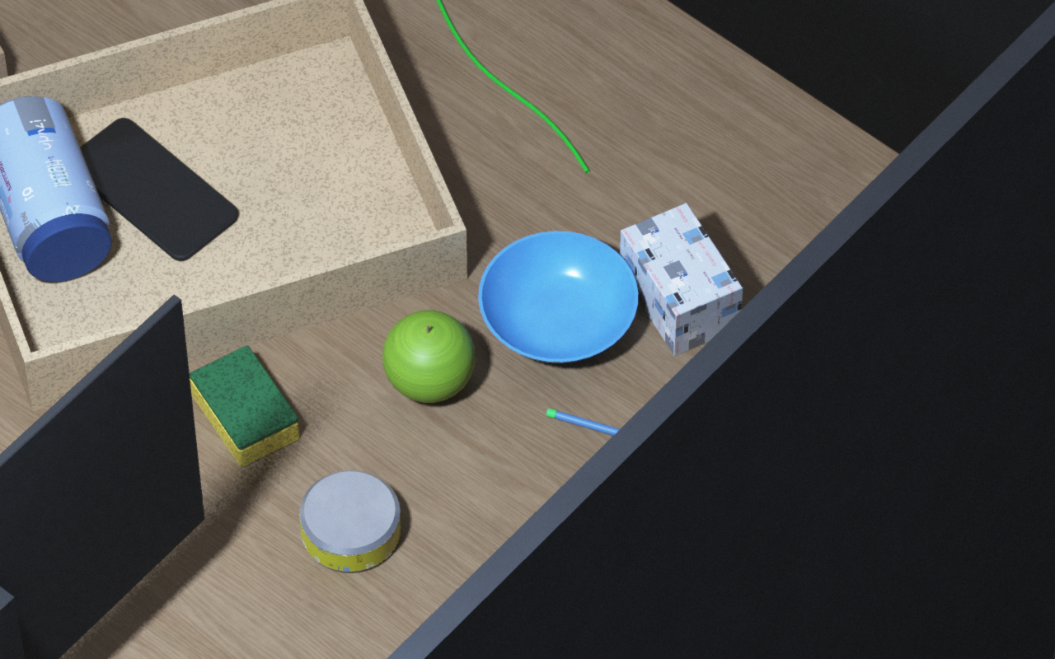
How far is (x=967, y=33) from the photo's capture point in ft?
16.884

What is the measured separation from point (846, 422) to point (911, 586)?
432 millimetres

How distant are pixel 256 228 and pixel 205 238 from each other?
0.157ft

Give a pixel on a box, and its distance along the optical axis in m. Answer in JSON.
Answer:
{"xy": [681, 278], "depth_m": 4.026}

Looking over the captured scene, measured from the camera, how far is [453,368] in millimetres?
3979

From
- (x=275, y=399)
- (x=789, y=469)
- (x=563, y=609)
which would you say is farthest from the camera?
(x=275, y=399)

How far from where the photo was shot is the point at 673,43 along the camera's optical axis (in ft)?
13.952

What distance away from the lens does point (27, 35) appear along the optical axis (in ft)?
13.967

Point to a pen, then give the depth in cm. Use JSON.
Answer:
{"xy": [582, 422], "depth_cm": 400.8}

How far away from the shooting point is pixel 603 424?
4.007 m

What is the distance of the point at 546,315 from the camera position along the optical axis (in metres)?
4.076

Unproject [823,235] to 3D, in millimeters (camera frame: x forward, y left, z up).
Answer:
(3476, -221, 71)

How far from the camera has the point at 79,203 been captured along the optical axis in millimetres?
4046

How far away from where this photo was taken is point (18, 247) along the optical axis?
4058 mm

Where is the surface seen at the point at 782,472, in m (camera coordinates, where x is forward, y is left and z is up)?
(3.654, -0.200, -0.112)

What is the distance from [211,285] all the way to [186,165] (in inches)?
5.08

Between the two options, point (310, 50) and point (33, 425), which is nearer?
point (33, 425)

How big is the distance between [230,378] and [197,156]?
26.6cm
